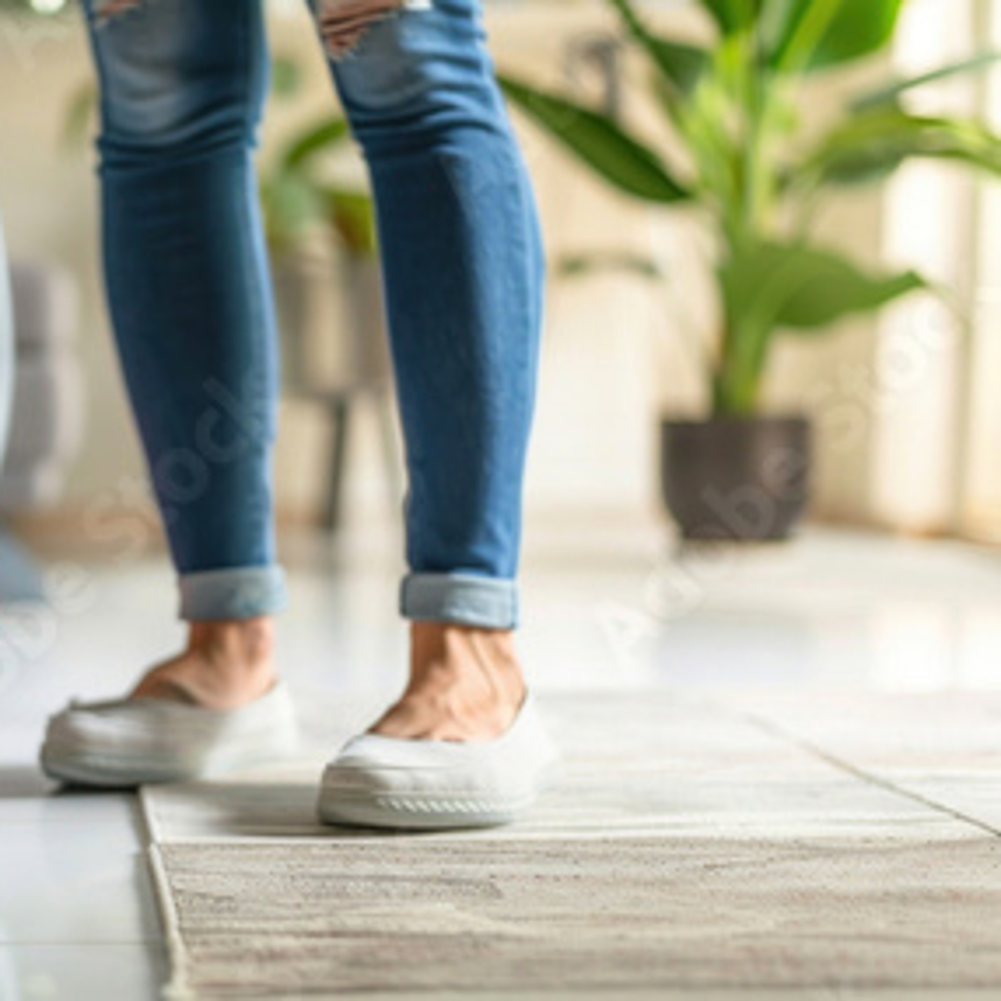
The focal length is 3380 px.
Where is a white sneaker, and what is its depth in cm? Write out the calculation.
Pixel: (166, 740)
Opposite edges: (43, 750), (295, 729)
Size in the image = √((295 − 43)² + (750 − 729)²) = 253 px
True size ≈ 17.7 cm
Depth = focal length × true size ÷ size in the image = 3380 × 17.7 ÷ 253 = 236.5 cm
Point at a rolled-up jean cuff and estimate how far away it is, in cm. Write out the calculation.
Pixel: (460, 600)
Opposite edges: (400, 596), (516, 607)
Size in the image = √((516 − 400)² + (607 − 596)²) = 117 px
True size ≈ 7.6 cm
Depth = focal length × true size ÷ size in the image = 3380 × 7.6 ÷ 117 = 219.6 cm
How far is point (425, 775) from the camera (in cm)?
217.8
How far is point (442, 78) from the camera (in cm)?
218.9
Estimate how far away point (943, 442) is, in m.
4.97
